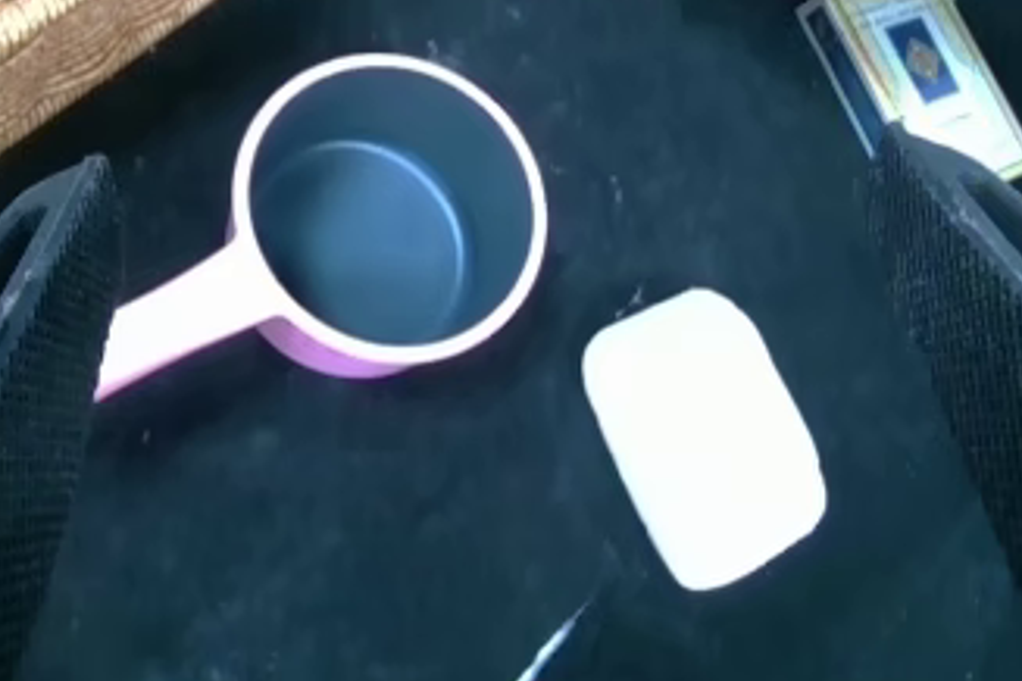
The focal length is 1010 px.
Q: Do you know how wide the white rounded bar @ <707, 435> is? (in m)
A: 0.060
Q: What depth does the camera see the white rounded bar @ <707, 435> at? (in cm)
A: 31.5
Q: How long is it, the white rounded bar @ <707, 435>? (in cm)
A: 8.5
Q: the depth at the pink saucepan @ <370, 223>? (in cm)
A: 32.0
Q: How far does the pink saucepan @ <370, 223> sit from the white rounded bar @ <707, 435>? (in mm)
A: 125
